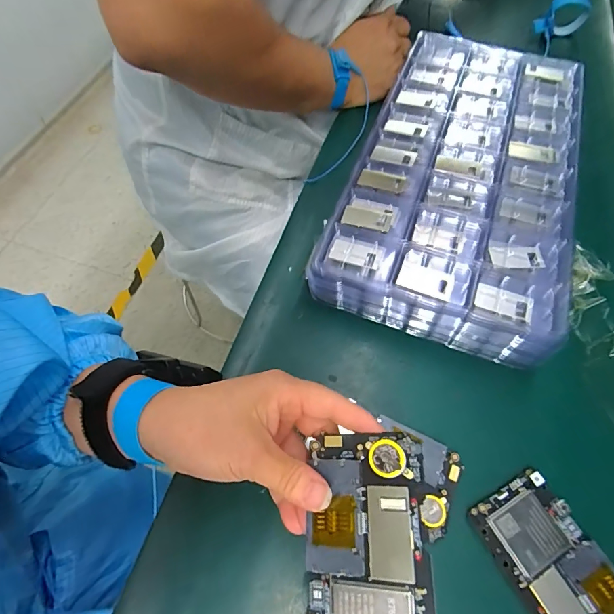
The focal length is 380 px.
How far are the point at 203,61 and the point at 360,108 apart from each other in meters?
0.24

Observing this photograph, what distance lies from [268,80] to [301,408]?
33.0 centimetres

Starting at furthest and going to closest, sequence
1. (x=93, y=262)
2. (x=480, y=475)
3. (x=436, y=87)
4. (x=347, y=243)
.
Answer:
(x=93, y=262), (x=436, y=87), (x=347, y=243), (x=480, y=475)

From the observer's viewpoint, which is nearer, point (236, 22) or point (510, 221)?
point (236, 22)

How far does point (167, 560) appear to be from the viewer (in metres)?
0.26

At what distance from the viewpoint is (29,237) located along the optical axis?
1.31 metres

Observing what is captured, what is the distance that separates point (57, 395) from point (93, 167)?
1395mm

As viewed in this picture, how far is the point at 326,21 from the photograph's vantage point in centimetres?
45.9

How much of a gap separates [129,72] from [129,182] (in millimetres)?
1011

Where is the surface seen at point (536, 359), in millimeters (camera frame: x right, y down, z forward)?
(187, 43, 312)

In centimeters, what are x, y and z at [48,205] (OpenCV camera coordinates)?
(-92.1, -36.1, 136.1)

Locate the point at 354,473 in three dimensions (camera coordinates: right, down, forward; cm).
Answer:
(2.8, 9.6, 22.0)

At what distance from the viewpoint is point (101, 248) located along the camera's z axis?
126.8cm

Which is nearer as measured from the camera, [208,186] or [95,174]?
[208,186]

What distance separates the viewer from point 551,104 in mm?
436

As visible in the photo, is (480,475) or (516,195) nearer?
(480,475)

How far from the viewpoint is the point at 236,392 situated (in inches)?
8.80

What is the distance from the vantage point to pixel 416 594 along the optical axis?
0.630ft

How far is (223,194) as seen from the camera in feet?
1.79

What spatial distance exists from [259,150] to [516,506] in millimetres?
504

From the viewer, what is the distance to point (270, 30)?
35.2cm

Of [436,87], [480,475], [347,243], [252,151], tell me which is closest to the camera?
[480,475]

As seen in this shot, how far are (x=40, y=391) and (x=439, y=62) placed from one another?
545mm
